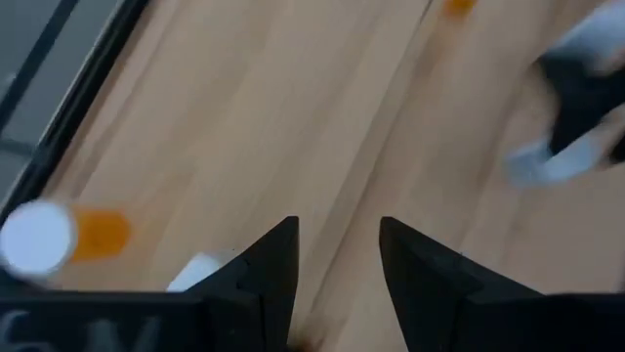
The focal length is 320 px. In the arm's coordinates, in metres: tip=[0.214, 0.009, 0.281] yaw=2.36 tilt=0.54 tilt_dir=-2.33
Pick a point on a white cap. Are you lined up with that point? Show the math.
White cap: pixel (37, 233)
Where the gripper would land: (327, 239)
Error right in the picture ≈ -0.186 m
Error up in the picture ≈ 0.001 m
Picture right, in the arm's axes = (cos(yaw), sin(yaw)) = (cos(2.36), sin(2.36)) = (-0.710, 0.704)
Picture up, in the arm's axes = (-sin(yaw), cos(yaw)) = (-0.704, -0.710)
Move = error right * picture right + error up * picture up = -0.186 * (-0.710, 0.704) + 0.001 * (-0.704, -0.710) = (0.131, -0.132) m
Target = tip + move = (0.214, 0.009) + (0.131, -0.132) = (0.345, -0.123) m
Length of the move = sqrt(0.131^2 + (-0.132)^2) = 0.186 m
Lined up (within 0.02 m)? 0.186 >= 0.02, so no
